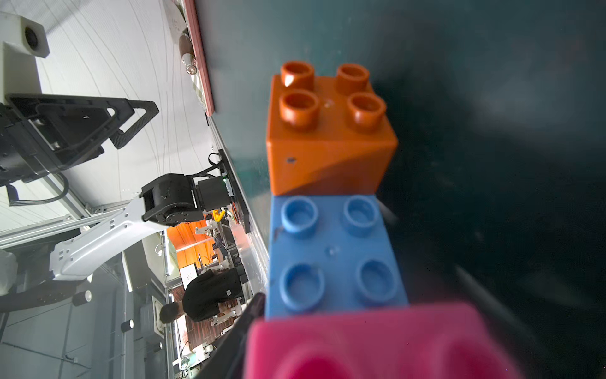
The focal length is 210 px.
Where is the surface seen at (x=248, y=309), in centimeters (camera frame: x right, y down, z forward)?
(-2.3, 4.6, 8.5)

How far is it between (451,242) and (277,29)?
0.133m

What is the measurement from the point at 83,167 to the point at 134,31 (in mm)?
411

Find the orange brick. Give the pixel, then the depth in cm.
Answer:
(327, 130), 5.8 cm

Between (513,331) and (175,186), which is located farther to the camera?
(175,186)

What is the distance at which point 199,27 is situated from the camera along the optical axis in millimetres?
353

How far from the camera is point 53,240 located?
37.2cm

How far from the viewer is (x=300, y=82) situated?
2.59 inches

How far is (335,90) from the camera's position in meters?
0.069

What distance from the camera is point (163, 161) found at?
2.363ft

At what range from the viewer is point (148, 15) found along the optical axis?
0.454 m

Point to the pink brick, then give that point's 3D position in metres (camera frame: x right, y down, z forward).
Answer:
[377, 341], at (0.014, 0.028, 0.041)

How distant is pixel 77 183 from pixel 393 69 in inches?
36.55

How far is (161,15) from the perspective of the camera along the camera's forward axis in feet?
1.517

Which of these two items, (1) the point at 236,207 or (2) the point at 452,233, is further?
(1) the point at 236,207

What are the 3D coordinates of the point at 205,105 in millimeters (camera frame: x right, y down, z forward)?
(-218, -166, 463)

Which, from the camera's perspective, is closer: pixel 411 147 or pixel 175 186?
pixel 411 147

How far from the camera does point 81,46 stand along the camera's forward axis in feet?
1.466

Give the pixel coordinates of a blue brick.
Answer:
[334,256]

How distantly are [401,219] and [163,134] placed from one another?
2.491 feet
